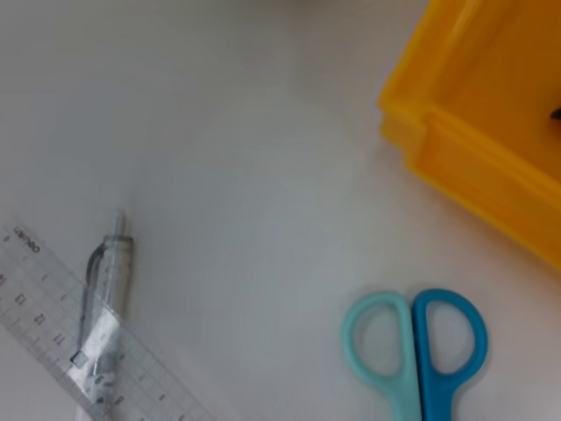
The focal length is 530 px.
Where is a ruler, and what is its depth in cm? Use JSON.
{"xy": [41, 294], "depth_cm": 20.2}
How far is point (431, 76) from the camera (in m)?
0.151
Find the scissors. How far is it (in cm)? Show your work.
Pixel: (419, 398)
Opposite edges: (344, 354), (486, 354)
Apparent size = 486 - 344 = 142 px
Actual size ≈ 5.1 cm
Distance from the camera = focal length · actual size / apparent size = 530 · 5.1 / 142 = 19.0 cm
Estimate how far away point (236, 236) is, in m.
0.208
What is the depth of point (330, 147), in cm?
21.7
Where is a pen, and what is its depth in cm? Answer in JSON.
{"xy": [108, 272], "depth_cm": 20.0}
